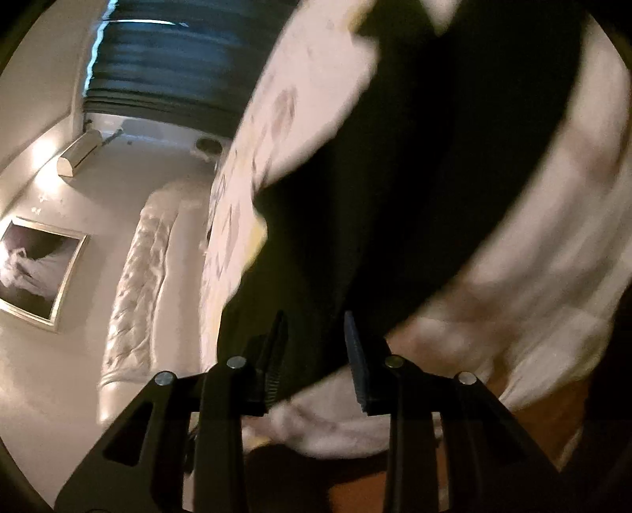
- Where in the image can you see a tufted white headboard?
= column 138, row 284
- How far away from the viewer does the point at column 397, row 365 sit? I need it in inches. Just the number.
= 2.9
